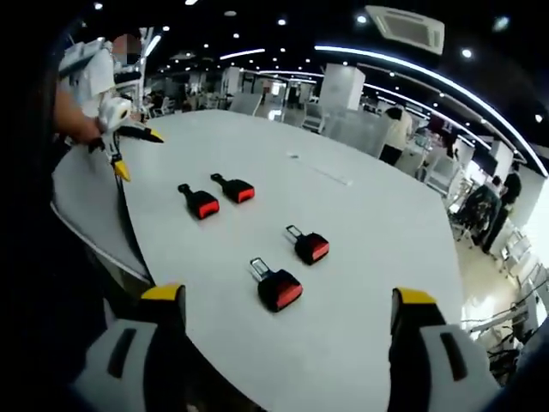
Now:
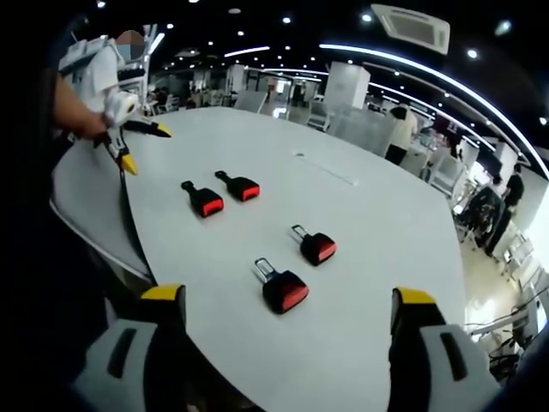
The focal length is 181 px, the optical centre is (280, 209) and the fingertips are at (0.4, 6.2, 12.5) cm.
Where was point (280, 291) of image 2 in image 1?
[275, 290]
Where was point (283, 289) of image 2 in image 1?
[278, 288]
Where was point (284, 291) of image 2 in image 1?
[278, 290]
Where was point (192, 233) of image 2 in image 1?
[189, 235]
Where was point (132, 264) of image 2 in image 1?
[131, 266]
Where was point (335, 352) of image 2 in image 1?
[333, 351]
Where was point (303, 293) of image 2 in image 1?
[297, 291]
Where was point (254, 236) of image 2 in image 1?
[249, 237]
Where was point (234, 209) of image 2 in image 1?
[230, 211]
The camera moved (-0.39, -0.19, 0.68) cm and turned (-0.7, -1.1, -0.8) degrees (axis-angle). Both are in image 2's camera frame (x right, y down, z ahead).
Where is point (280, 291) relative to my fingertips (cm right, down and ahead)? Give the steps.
In image 1: (275, 290)
Lens distortion: small
With the camera's turn undone = (275, 290) rotated by (0.7, 1.1, 0.8) degrees = (277, 287)
Shift in y = 287 - 291 = -4 px, too small to triangulate
Depth ≈ 21.2 cm
Right of the camera ≈ -0.1 cm
Down from the camera ≈ 10.4 cm
From the fingertips = (right, down, depth) - fingertips = (-0.1, 10.4, 21.2) - (0.4, 6.2, 12.5) = (-0.5, 4.2, 8.7) cm
Between the fingers? no
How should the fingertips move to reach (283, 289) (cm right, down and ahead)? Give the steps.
In image 1: (278, 288)
Lens distortion: small
With the camera's turn undone = (278, 288) rotated by (0.7, 1.1, 0.8) degrees = (280, 285)
Shift in y = 285 - 289 = -4 px, too small to triangulate
Depth ≈ 21.3 cm
Right of the camera ≈ 0.3 cm
Down from the camera ≈ 10.2 cm
From the fingertips = (right, down, depth) - fingertips = (0.3, 10.2, 21.3) - (0.4, 6.2, 12.5) = (-0.1, 4.0, 8.8) cm
Between the fingers? no
